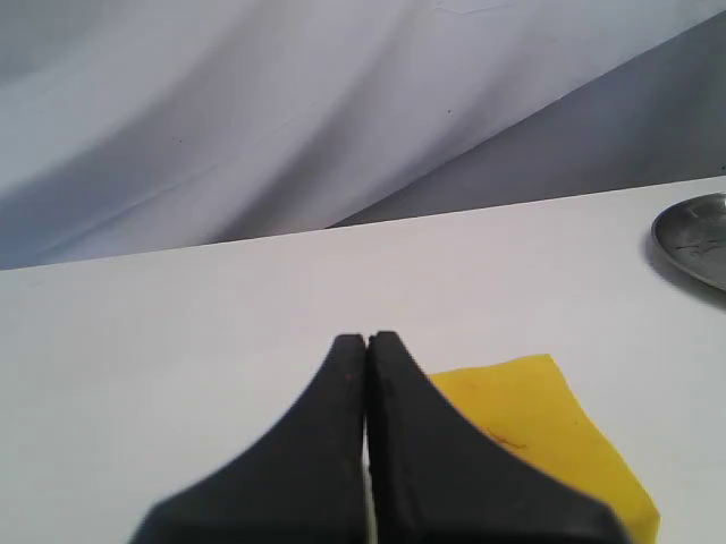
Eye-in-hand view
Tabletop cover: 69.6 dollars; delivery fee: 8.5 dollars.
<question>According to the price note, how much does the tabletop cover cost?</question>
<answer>The tabletop cover costs 69.6 dollars.</answer>
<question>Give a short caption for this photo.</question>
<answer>Gripper over a yellow cloth</answer>
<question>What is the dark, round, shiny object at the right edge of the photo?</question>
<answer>It looks like a dark metal plate or shallow dish, partly out of view.</answer>
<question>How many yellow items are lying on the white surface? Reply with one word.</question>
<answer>One</answer>
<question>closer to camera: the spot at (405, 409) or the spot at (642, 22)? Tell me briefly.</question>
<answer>The spot at (405, 409), it seems.</answer>
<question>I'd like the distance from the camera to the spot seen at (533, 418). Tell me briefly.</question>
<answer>I'd estimate 24.6 centimetres.</answer>
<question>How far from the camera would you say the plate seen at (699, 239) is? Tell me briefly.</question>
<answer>Depth: 45.8 centimetres.</answer>
